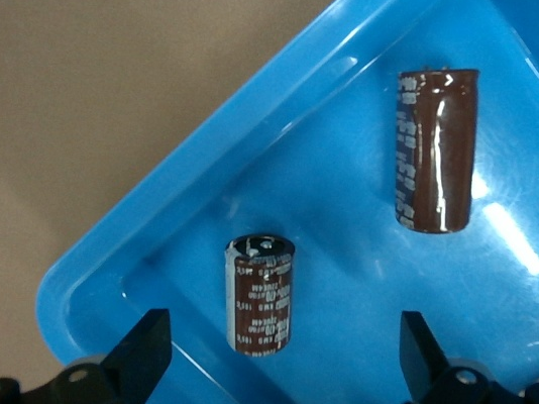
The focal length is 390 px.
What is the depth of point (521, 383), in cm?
20.0
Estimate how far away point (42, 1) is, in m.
0.162
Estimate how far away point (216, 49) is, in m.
0.164
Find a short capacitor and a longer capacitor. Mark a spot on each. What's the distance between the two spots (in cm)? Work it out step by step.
Short capacitor: pixel (260, 292), depth ≈ 15.8 cm
Longer capacitor: pixel (437, 149), depth ≈ 13.9 cm
Gap across the image ≈ 8.6 cm
Depth gap = 15.8 − 13.9 = 1.9 cm
Straight-line distance = √(gap across the image² + depth gap²) = √(8.6² + 1.9²) = 8.8 cm
